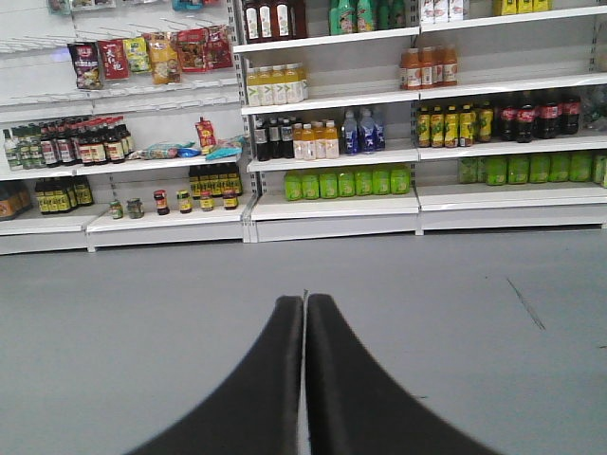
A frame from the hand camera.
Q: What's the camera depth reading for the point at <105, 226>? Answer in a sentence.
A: The depth is 261 cm.
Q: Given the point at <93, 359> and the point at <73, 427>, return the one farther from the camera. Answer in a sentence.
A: It's the point at <93, 359>.
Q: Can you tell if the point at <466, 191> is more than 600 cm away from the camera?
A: no
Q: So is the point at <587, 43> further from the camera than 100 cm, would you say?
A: yes
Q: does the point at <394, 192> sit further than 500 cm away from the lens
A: no
